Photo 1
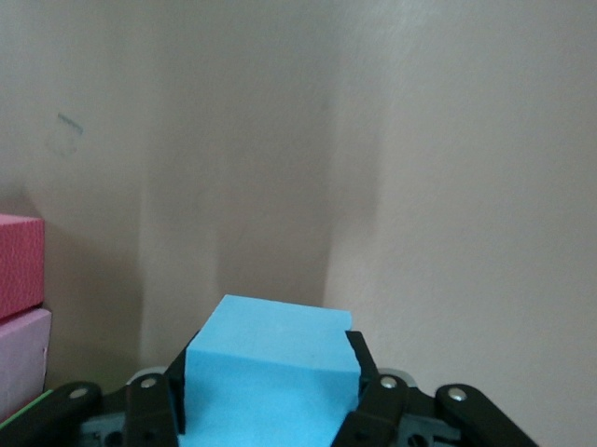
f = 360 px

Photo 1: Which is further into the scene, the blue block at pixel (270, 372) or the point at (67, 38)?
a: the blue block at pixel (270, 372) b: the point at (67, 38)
b

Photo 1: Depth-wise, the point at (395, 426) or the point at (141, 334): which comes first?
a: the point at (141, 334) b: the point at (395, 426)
b

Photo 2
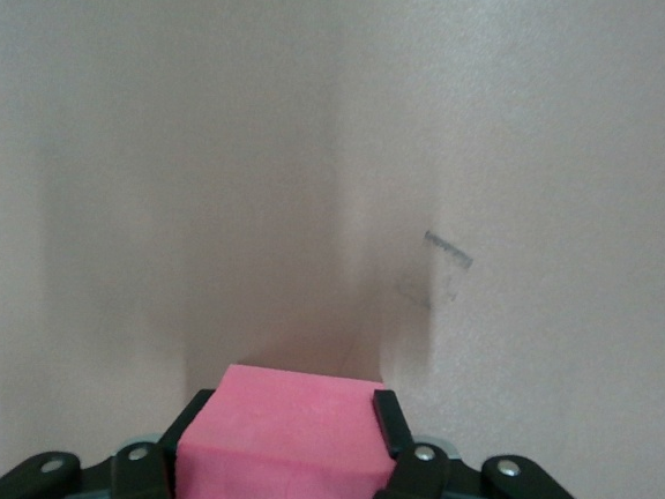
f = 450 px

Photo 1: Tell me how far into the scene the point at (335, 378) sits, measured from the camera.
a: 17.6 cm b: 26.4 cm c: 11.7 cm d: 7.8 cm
c

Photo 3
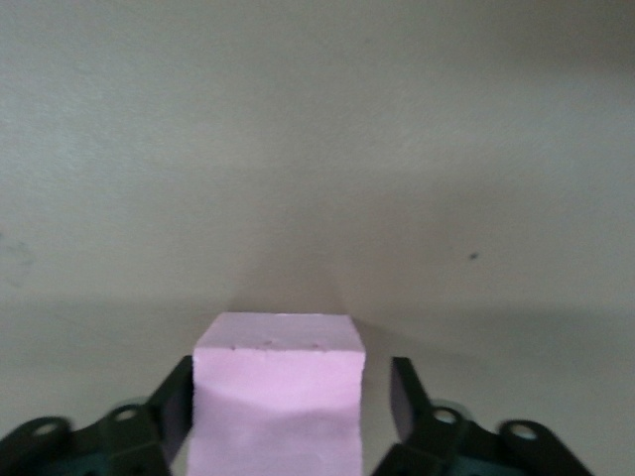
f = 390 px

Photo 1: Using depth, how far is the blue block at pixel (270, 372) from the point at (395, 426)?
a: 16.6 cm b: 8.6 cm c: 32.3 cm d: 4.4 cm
d

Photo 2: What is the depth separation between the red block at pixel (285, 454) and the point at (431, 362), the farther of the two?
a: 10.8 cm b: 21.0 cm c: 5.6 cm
c

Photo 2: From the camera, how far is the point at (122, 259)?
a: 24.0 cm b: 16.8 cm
b

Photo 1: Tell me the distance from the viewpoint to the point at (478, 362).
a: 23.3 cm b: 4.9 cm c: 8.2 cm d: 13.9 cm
a

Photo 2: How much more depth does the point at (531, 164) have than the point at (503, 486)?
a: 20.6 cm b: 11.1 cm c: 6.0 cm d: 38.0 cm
c

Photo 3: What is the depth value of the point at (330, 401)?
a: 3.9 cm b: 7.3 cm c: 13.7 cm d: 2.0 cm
c

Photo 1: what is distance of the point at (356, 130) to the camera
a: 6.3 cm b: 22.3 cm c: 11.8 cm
b

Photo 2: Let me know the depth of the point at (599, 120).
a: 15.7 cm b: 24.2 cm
a

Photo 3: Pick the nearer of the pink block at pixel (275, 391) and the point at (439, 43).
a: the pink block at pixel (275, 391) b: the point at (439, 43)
a

